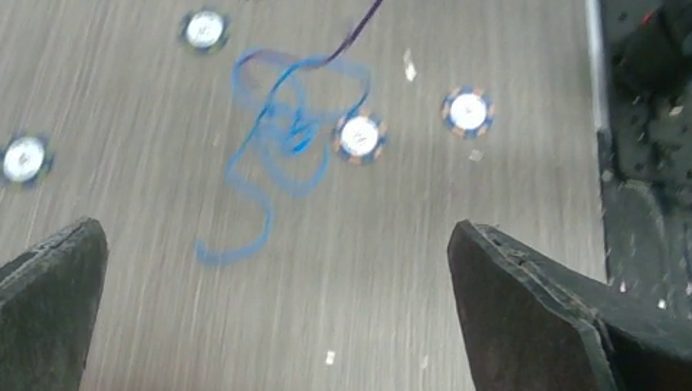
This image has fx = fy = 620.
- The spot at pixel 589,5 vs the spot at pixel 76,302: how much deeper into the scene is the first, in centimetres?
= 42.7
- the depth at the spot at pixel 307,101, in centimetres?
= 47.5
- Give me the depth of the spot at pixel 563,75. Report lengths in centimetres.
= 52.0
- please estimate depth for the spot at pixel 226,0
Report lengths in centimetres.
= 49.7
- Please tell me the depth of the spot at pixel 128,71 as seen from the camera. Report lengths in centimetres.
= 46.1
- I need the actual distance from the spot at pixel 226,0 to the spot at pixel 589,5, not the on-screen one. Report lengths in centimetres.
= 31.5
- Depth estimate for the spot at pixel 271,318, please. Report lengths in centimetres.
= 41.5
